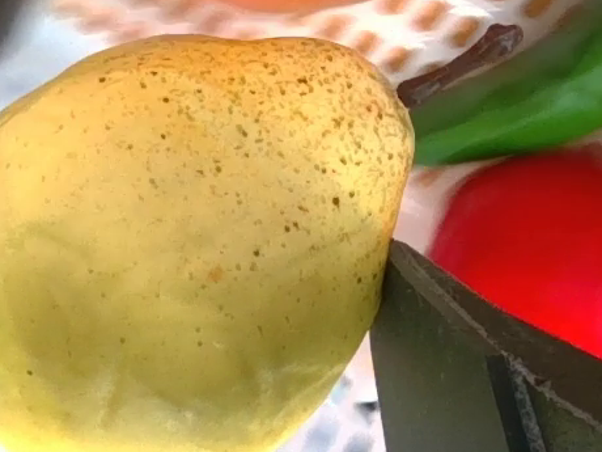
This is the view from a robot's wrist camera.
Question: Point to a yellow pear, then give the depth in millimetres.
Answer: (x=179, y=167), 115 mm

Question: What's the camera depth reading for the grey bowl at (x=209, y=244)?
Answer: I don't see the grey bowl anywhere in the frame.

